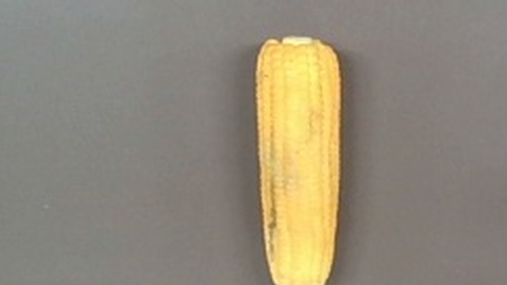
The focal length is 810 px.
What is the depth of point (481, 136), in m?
0.518
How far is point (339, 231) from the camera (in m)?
0.528
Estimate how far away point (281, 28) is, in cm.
50.1
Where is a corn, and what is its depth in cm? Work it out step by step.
Location: (296, 65)
Edges: (260, 165), (339, 165)
Apparent size = 339 - 260 = 79 px
Physical size ~ 4.7 cm
Depth = focal length * physical size / apparent size = 810 * 4.7 / 79 = 48.2 cm
